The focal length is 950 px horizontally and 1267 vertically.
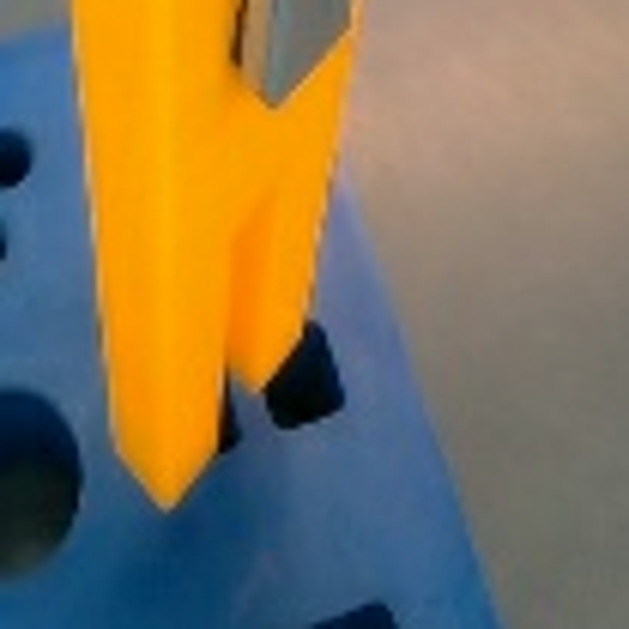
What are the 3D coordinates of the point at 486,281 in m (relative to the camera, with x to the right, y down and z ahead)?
(0.063, -0.010, 0.369)

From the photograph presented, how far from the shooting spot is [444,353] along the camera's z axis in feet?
1.169

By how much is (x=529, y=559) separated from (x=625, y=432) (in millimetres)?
53

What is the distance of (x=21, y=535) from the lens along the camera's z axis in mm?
307

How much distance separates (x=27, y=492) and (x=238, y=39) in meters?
0.211

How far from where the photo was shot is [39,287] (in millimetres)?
286

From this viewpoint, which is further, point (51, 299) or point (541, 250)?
point (541, 250)

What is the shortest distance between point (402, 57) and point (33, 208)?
0.174 m

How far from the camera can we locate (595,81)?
41.1 cm

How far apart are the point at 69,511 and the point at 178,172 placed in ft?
0.635

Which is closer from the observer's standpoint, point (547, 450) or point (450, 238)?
point (547, 450)

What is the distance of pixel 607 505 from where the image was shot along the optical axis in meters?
0.347

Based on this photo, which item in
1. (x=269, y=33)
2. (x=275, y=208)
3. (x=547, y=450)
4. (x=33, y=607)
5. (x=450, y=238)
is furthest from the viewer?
(x=450, y=238)

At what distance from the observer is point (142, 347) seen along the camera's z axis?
17.8 cm

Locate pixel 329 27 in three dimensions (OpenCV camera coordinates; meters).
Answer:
(0.002, -0.030, 0.133)

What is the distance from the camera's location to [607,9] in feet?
1.396

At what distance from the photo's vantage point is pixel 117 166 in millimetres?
145

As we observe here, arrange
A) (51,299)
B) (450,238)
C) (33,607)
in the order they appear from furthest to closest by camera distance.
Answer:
(450,238)
(51,299)
(33,607)

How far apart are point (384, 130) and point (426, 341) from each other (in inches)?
2.77

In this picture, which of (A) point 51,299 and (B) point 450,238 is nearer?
(A) point 51,299

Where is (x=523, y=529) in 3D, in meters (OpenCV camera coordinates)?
(0.068, 0.053, 0.338)

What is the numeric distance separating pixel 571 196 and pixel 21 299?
8.60 inches

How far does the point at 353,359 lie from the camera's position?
0.965 feet
